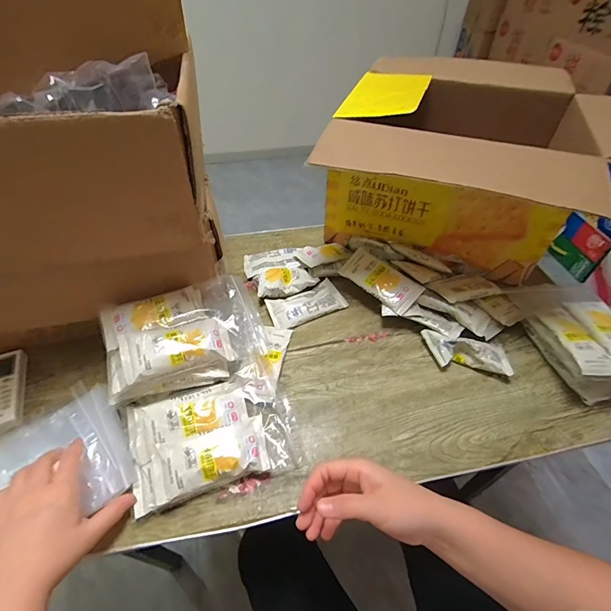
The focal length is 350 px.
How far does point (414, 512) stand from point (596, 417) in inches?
13.75

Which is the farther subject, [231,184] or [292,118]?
[231,184]

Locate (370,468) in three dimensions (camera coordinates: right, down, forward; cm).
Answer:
(6.6, 16.6, 35.9)

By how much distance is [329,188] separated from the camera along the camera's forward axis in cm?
66.8

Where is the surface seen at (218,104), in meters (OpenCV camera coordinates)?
(-0.419, -0.963, 1.690)

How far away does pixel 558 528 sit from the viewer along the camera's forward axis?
3.373 ft

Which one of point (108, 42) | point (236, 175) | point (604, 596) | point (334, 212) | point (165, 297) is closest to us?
point (604, 596)

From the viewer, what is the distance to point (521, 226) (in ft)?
1.927

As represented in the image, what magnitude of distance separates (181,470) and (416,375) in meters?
0.349

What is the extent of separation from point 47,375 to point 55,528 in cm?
27.0

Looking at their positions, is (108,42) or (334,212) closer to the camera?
(108,42)

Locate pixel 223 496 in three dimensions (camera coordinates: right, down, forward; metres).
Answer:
(-0.100, 0.231, 0.427)

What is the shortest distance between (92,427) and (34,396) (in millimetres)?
126

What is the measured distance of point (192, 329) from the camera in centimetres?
48.1

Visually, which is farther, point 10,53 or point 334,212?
point 334,212

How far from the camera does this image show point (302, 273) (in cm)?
65.7

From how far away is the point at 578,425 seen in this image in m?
0.486

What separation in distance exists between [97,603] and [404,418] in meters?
1.023

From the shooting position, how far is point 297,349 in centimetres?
57.1

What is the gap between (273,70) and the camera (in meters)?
1.683

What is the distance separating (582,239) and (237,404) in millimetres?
1871

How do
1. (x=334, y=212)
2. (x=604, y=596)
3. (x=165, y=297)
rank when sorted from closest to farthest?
(x=604, y=596) < (x=165, y=297) < (x=334, y=212)

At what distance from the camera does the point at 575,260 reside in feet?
5.631
